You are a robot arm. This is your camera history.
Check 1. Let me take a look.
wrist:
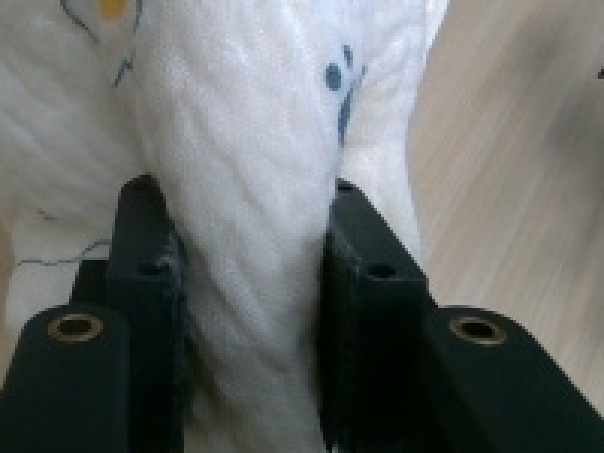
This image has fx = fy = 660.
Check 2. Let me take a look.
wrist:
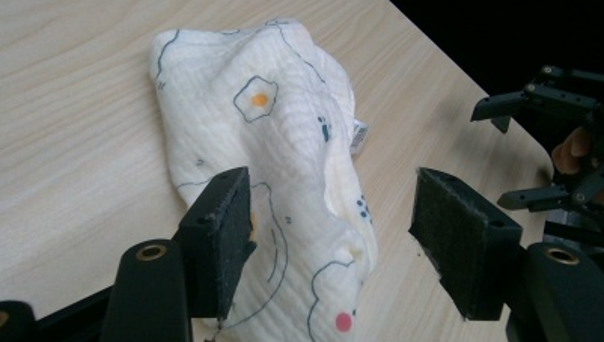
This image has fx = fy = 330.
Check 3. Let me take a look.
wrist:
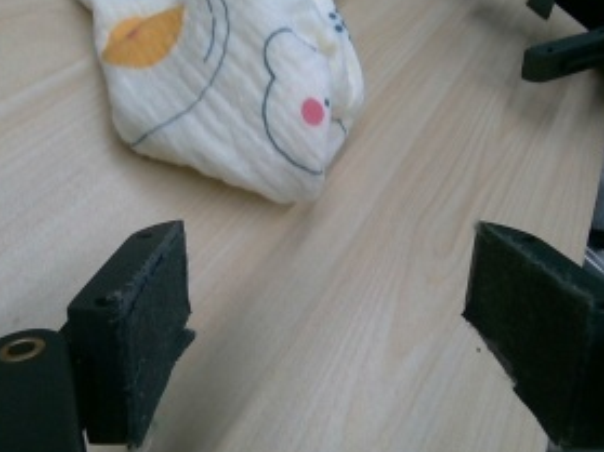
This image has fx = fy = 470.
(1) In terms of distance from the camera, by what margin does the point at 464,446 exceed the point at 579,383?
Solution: ~95 mm.
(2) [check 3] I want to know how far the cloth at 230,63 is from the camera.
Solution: ~150 mm.
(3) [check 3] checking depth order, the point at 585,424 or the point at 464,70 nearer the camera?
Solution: The point at 585,424.
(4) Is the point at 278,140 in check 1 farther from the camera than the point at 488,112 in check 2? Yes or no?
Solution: No.
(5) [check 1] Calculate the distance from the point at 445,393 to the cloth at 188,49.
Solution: ~48 mm.
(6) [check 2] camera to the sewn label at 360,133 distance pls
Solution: ~252 mm.
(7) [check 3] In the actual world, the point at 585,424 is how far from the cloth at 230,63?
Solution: ~131 mm.
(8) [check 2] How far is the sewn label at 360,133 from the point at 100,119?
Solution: ~173 mm.
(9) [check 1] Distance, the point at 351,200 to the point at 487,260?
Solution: ~190 mm.
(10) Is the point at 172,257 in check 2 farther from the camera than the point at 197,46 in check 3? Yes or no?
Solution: No.
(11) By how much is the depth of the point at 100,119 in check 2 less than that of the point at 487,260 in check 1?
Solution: 94 mm.
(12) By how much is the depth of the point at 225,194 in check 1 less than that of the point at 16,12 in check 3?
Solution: 90 mm.
